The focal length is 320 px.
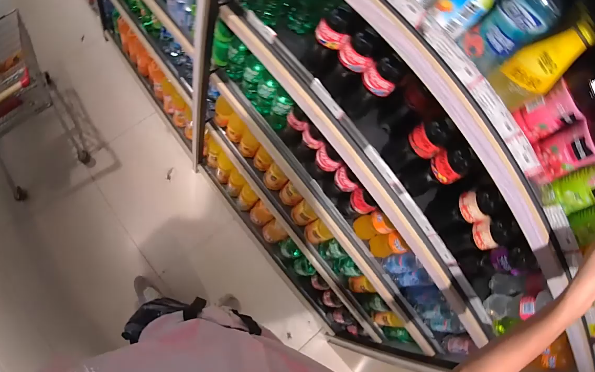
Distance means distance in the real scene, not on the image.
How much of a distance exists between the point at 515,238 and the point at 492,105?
11.09 inches

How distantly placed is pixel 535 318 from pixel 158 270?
1693 mm

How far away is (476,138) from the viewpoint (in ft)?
1.338

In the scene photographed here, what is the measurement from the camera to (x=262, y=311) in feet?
5.505

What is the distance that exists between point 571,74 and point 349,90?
0.521 meters

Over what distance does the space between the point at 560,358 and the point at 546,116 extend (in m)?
0.617

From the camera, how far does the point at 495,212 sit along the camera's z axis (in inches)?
20.81

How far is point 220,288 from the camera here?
1.665 meters

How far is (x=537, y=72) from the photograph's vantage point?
11.91 inches

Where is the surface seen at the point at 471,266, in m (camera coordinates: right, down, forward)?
(0.400, 0.180, 0.646)

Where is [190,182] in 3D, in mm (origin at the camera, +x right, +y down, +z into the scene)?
(-617, -24, 1787)

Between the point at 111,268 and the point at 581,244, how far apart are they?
1846mm

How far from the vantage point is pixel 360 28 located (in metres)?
0.540

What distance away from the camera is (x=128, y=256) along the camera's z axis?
1555mm

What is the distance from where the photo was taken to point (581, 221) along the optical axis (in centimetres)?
35.5

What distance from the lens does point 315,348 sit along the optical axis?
1.840 meters

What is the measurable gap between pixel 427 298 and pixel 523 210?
1.800 feet

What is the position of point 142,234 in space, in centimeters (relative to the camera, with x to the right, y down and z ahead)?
(-85.3, 26.2, 161.4)
